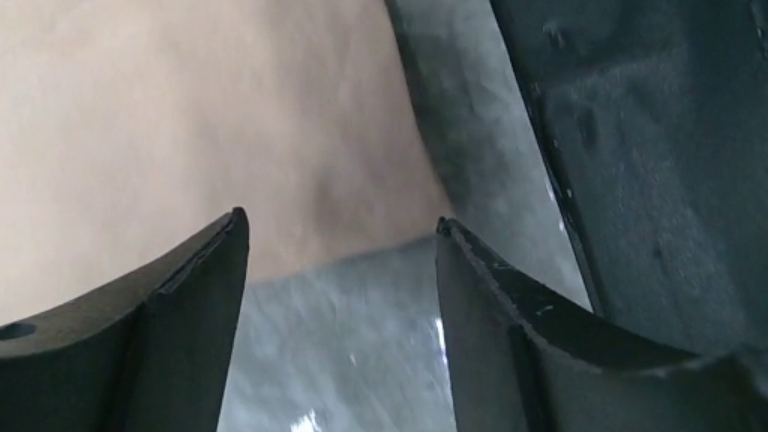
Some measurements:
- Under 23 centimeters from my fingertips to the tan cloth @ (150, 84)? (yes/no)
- Yes.
